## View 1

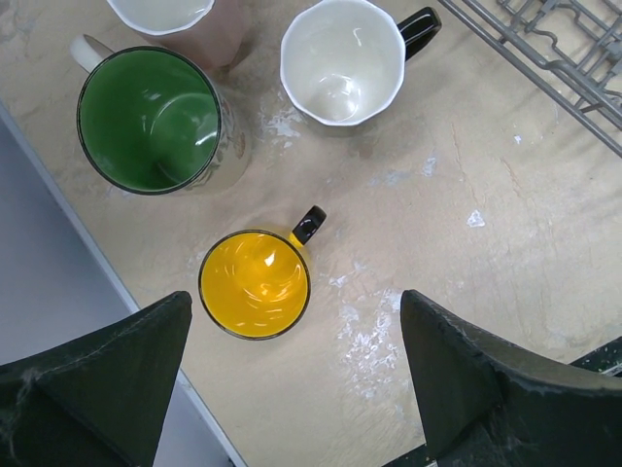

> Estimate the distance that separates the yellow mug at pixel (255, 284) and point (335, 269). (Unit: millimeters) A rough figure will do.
It comes to 82mm.
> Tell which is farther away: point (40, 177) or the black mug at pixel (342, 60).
It would be point (40, 177).
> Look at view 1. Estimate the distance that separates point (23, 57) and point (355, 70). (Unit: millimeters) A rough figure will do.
Around 322mm.
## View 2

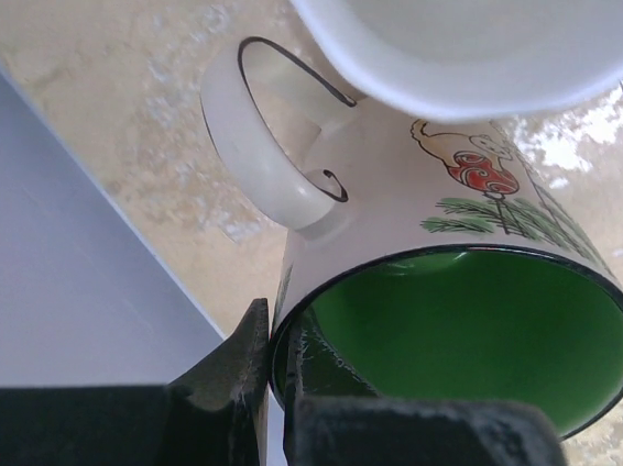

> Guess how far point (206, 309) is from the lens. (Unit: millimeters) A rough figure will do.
Its depth is about 285mm.
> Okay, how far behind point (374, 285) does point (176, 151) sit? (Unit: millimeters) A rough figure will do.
Looks like 40mm.
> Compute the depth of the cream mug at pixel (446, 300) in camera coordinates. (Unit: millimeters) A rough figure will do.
It's about 180mm away.
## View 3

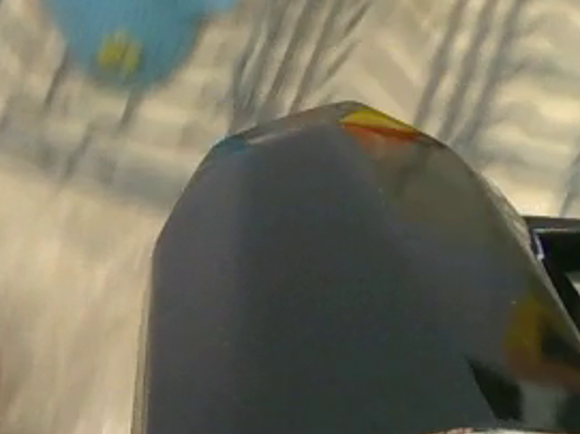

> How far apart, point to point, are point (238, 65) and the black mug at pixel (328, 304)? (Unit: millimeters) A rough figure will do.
Somewhere around 422mm.
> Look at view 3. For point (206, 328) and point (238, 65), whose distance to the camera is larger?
Looks like point (238, 65).
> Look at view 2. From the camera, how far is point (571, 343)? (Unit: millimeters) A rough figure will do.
The camera is 134mm from point (571, 343).
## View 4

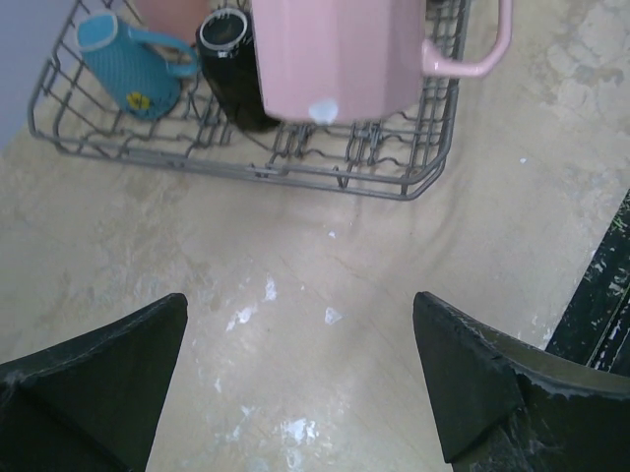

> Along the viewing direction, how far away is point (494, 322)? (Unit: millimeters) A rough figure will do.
Roughly 354mm from the viewpoint.
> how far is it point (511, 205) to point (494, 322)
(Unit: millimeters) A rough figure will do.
My estimate is 119mm.
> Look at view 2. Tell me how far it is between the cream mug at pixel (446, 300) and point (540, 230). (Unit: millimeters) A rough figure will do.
Somewhere around 85mm.
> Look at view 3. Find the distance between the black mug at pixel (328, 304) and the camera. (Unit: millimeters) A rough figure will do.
116mm or so.
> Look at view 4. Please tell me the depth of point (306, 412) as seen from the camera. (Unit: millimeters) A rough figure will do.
Looks like 360mm.
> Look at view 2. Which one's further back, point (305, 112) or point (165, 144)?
Point (165, 144), by depth.
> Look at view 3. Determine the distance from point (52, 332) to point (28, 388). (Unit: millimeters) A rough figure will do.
About 35mm apart.
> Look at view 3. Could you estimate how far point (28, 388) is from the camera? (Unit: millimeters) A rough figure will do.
It's 460mm away.
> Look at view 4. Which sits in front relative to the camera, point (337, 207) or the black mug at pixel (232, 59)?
The black mug at pixel (232, 59) is nearer the lens.
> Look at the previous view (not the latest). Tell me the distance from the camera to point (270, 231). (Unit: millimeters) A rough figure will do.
Its depth is about 134mm.
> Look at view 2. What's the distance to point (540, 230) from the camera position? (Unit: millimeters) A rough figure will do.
It's about 100mm away.
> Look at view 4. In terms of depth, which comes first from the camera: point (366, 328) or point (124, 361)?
The closer one is point (124, 361).
